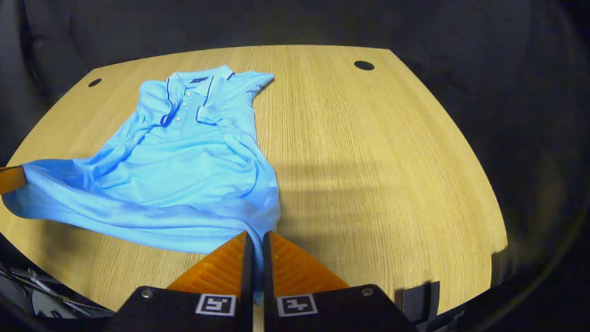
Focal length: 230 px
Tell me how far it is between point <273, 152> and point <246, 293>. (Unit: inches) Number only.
10.0
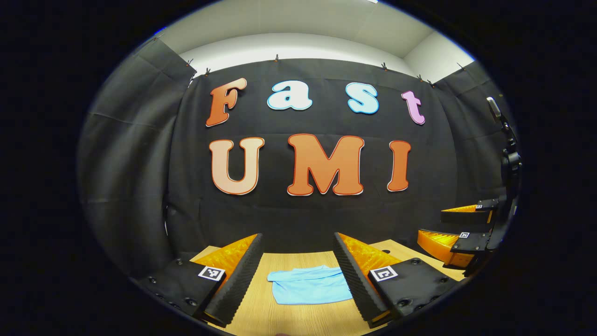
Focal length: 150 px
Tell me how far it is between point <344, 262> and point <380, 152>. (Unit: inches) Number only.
30.4
